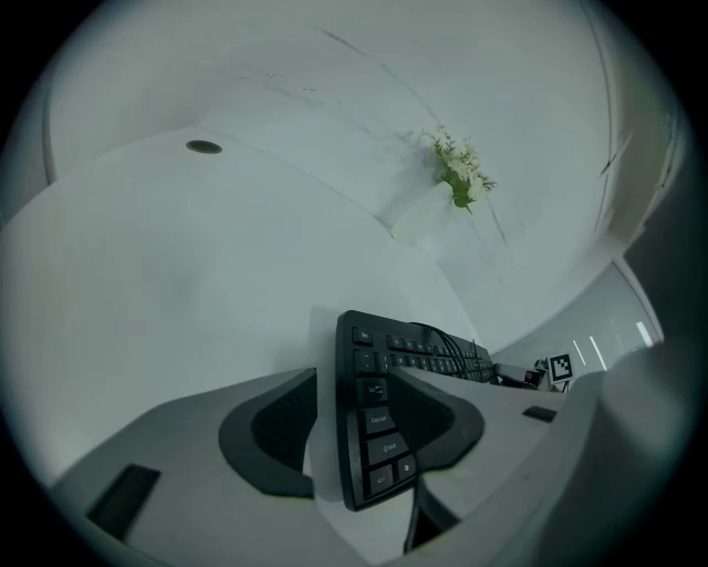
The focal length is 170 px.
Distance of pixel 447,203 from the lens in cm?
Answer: 37.5 cm.
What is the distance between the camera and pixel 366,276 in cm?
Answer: 26.5 cm.
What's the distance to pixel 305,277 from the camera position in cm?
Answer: 18.7 cm.
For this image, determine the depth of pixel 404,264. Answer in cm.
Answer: 39.6 cm.
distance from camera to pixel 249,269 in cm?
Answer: 14.7 cm.
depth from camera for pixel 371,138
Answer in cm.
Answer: 31.8 cm.
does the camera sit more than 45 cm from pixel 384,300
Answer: No.
